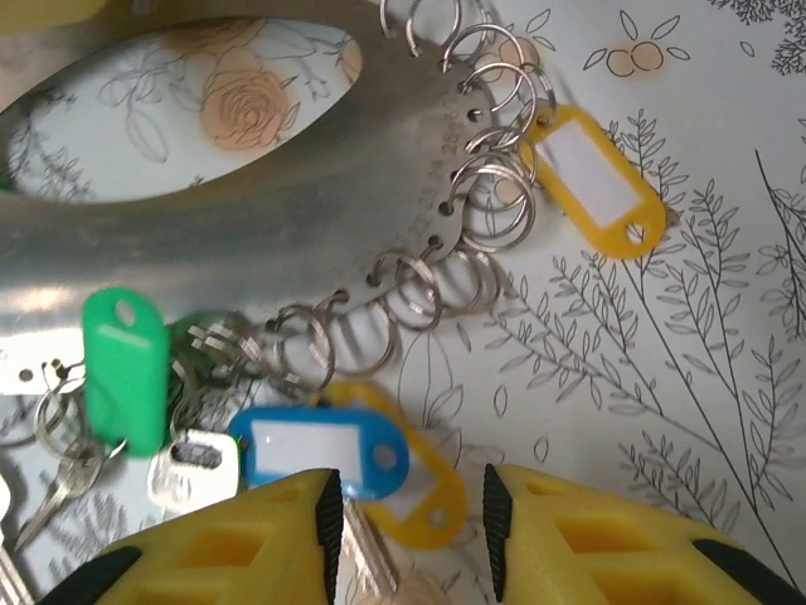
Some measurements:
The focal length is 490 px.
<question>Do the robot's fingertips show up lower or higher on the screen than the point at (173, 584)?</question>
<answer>Higher.</answer>
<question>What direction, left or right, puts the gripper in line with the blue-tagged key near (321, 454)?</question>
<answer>Left.</answer>
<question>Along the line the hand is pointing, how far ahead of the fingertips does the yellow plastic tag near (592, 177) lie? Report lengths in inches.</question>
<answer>2.7 in.</answer>
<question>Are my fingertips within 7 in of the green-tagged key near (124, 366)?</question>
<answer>Yes.</answer>
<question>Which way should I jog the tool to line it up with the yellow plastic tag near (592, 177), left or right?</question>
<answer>Right.</answer>
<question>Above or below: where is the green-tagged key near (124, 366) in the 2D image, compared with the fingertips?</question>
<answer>Above.</answer>
